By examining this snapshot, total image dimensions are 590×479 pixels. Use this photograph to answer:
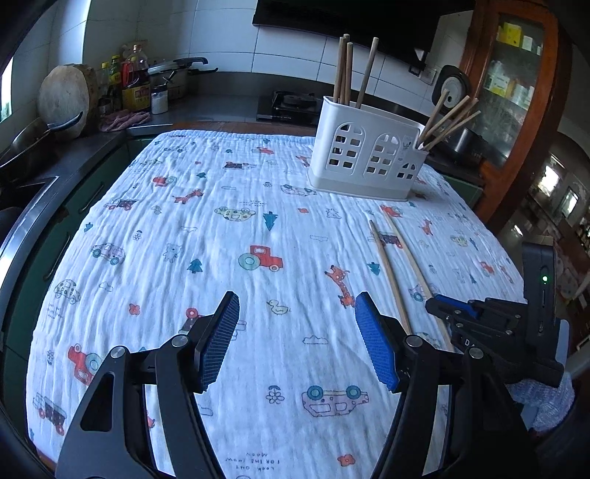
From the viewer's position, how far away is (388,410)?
0.140m

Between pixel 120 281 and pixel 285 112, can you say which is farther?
pixel 285 112

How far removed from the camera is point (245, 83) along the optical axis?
895 millimetres

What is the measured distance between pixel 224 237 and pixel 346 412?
0.706 feet

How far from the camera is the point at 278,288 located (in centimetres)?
21.5

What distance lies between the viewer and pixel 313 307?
20.7 centimetres

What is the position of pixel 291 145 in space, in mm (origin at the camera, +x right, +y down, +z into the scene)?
(-14, -207, 478)

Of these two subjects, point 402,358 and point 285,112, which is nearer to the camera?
point 402,358

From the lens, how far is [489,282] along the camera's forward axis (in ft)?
0.902

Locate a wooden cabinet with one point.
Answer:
(516,92)

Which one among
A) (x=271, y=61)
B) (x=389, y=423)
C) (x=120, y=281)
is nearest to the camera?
(x=389, y=423)

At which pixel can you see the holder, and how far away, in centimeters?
(365, 158), 32.1 centimeters

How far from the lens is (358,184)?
35.4 cm

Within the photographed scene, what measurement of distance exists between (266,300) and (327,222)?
0.142 m

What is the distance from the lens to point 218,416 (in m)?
0.121

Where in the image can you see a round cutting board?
(63, 97)

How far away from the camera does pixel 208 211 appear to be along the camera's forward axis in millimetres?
275

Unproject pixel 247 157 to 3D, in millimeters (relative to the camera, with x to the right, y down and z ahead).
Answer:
(-94, -152, 404)

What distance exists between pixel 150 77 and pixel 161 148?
0.607 metres

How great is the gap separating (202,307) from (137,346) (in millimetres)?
73
